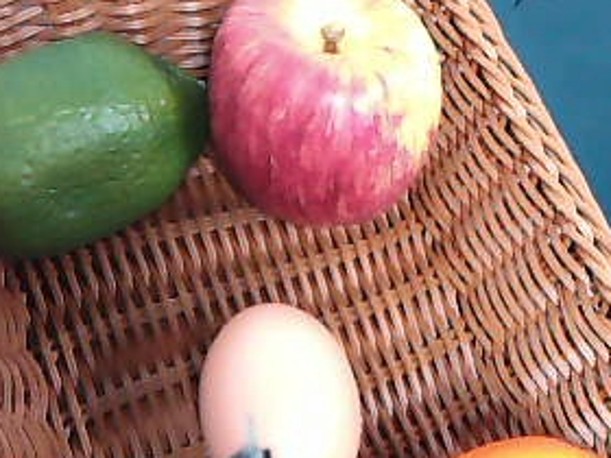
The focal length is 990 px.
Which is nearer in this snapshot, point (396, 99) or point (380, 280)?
point (396, 99)

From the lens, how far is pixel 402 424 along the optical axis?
31.1cm

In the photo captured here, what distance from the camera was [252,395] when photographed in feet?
0.89

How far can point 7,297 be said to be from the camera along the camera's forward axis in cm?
31.4

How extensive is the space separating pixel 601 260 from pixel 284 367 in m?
0.10

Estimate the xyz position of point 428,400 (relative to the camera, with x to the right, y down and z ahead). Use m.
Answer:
(0.039, 0.055, 0.315)

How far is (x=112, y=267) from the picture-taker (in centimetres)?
32.8

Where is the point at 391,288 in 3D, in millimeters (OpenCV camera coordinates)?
(29, 20, 332)

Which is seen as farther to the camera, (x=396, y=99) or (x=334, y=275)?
(x=334, y=275)

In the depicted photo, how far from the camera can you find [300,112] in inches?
11.02

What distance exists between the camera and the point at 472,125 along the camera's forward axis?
319 millimetres

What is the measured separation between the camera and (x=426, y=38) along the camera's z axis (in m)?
0.30

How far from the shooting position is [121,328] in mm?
317

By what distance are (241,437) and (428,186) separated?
0.375ft

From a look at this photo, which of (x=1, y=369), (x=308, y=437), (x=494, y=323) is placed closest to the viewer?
(x=308, y=437)

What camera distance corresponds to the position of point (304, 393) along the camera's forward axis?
0.888ft

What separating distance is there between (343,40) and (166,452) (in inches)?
5.24

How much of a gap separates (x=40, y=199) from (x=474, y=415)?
14.5 centimetres

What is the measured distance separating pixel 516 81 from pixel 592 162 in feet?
0.25

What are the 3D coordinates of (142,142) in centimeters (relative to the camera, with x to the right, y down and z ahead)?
(-4.6, -2.5, 29.7)

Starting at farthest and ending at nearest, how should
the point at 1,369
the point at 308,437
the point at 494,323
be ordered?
the point at 494,323 → the point at 1,369 → the point at 308,437

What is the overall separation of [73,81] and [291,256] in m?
0.09
